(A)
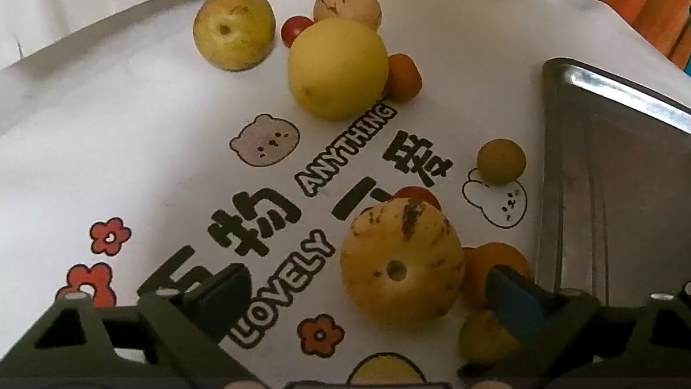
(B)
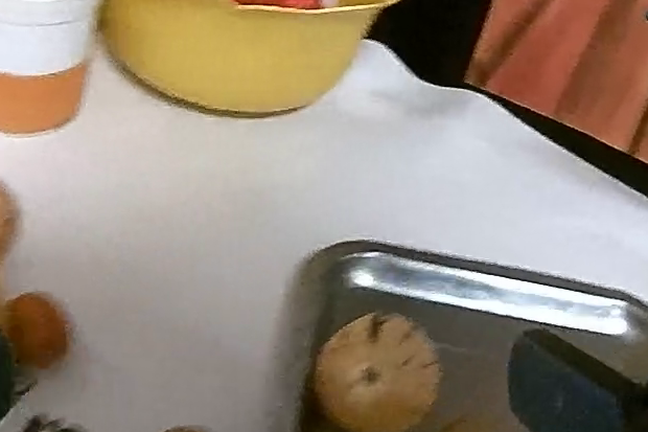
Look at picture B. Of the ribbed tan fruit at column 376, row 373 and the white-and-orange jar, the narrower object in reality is the ribbed tan fruit.
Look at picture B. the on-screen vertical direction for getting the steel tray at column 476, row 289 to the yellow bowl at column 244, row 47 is up
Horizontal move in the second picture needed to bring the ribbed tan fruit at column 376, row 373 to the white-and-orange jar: left.
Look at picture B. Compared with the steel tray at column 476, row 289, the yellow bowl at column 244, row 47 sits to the left in the photo.
